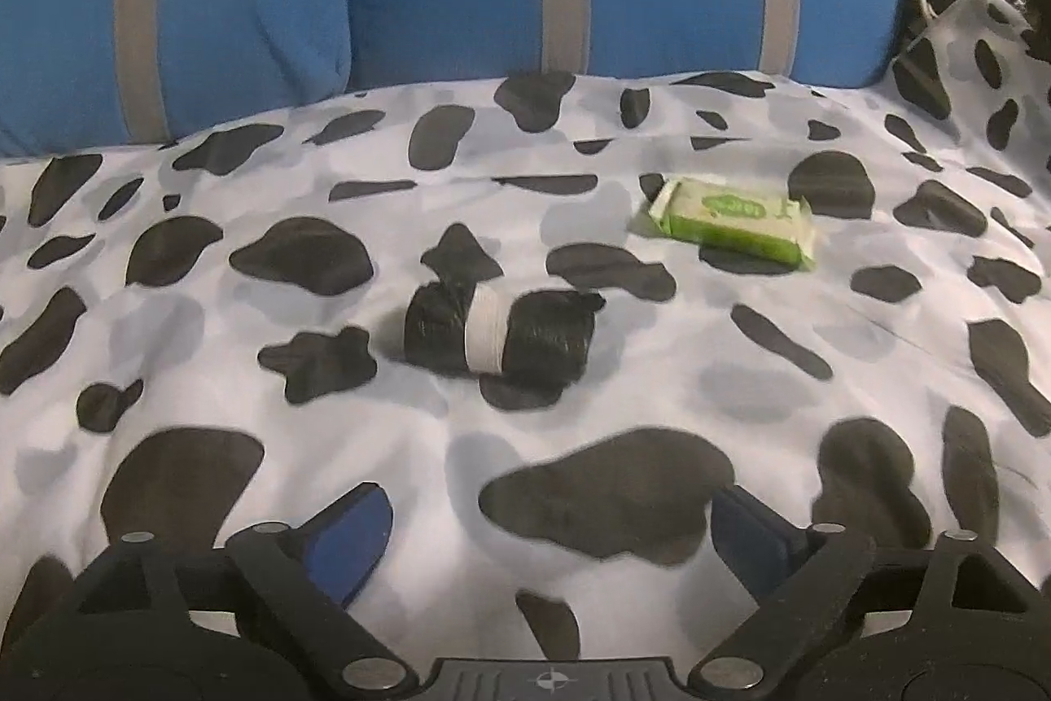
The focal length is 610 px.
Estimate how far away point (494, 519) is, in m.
0.23
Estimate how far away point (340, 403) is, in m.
0.26
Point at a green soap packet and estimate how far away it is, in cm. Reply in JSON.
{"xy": [694, 211], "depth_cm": 36.9}
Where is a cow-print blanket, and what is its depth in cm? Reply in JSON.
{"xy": [159, 339], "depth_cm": 28.1}
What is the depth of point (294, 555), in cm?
9.2
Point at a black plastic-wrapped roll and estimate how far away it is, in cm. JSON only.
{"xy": [536, 336], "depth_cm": 27.3}
